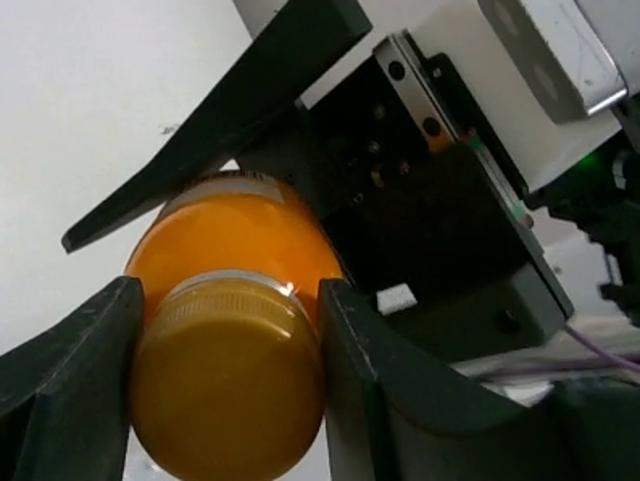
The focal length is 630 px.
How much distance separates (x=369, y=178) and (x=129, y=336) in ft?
0.35

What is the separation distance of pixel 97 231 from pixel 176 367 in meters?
0.10

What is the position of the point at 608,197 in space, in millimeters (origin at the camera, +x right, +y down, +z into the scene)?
(120, -18, 275)

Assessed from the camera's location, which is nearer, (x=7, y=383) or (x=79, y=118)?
(x=7, y=383)

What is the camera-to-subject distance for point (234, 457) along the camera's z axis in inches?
4.76

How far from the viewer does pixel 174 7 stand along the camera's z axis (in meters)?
0.72

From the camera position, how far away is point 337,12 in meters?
0.17

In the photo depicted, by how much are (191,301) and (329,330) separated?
0.093 ft

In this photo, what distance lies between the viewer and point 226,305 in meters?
0.12

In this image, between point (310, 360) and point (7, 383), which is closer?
point (7, 383)

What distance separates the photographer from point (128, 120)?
0.62 metres

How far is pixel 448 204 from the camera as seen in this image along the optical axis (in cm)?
18.9

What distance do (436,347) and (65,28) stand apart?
536 millimetres

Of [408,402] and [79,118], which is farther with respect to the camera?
[79,118]

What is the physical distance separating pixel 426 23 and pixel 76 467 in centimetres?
14.8

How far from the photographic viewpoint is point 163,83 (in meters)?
0.68

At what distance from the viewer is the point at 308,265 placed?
154mm

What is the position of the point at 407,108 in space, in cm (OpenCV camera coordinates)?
(2.6, -4.0, 19.4)

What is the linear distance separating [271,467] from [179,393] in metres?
0.02

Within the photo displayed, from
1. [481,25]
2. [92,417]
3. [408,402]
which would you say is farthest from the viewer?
[481,25]

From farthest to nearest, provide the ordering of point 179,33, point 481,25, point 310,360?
point 179,33, point 481,25, point 310,360

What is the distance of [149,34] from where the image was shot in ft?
2.22

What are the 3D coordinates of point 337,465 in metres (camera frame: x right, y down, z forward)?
(0.003, 0.038, 0.110)
